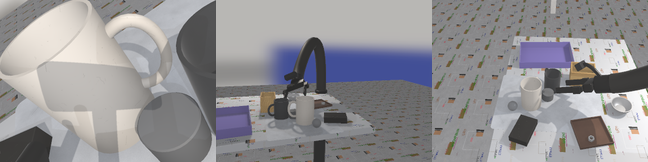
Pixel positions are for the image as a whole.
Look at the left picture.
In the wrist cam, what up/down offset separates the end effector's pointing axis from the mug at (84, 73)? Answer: The up/down move of the end effector in its own frame that lines it up with the mug at (84, 73) is 16 millimetres up.
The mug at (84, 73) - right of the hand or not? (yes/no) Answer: no
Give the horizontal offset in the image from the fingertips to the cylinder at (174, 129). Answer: The lateral offset of the cylinder at (174, 129) from the gripper fingertips is 10 millimetres right.
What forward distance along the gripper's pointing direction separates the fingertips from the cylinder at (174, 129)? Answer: For the fingertips to be even with the cylinder at (174, 129), the arm must advance 54 millimetres.
